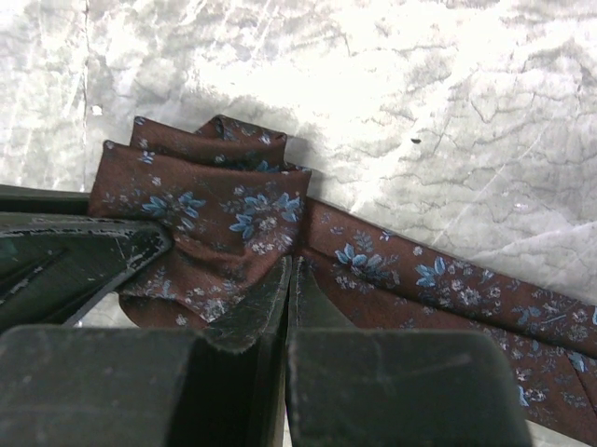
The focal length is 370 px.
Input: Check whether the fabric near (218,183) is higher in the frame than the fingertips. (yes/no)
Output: Yes.
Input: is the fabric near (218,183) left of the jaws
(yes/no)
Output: Yes.
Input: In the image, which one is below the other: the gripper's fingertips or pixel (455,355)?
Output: Pixel (455,355).
